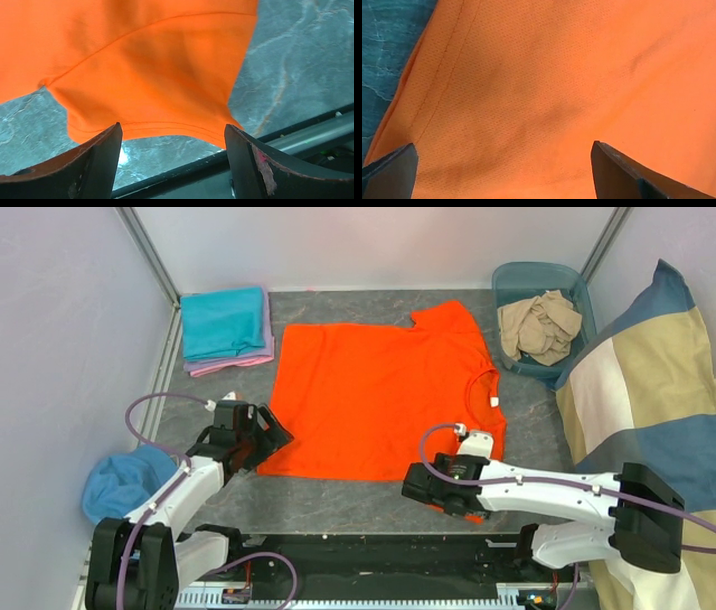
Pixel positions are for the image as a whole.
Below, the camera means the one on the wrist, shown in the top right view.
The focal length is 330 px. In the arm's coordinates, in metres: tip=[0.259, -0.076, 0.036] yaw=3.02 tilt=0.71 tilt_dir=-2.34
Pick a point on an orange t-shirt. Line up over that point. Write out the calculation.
Orange t-shirt: at (569, 51)
Going straight down, the gripper lands at: (480, 131)
Error right in the picture ≈ 0.054 m
Error up in the picture ≈ 0.038 m
Picture right, in the arm's axes = (cos(yaw), sin(yaw)) = (cos(3.02), sin(3.02)) = (-0.993, 0.121)
Picture up, in the arm's axes = (-sin(yaw), cos(yaw)) = (-0.121, -0.993)
Move = error right × picture right + error up × picture up = 0.054 × (-0.993, 0.121) + 0.038 × (-0.121, -0.993) = (-0.058, -0.031) m
New position = tip + move = (0.259, -0.076) + (-0.058, -0.031) = (0.201, -0.107) m
Length of the move = √((-0.058)² + (-0.031)²) = 0.066 m
Already lined up (within 0.02 m)? 0.066 ≥ 0.02, so no
